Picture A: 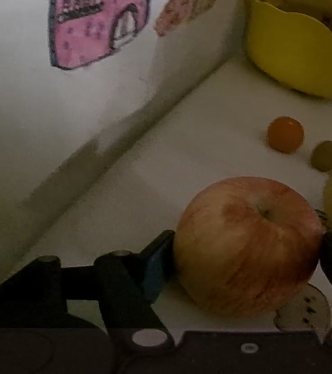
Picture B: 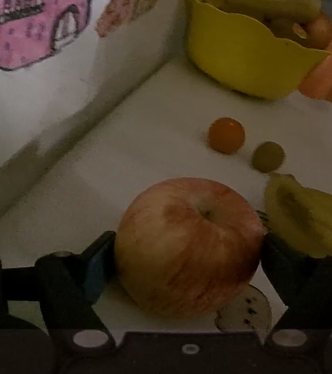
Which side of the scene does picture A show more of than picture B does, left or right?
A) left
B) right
A) left
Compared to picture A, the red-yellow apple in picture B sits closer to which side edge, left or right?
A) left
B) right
A) left
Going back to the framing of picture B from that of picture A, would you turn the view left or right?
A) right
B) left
A) right
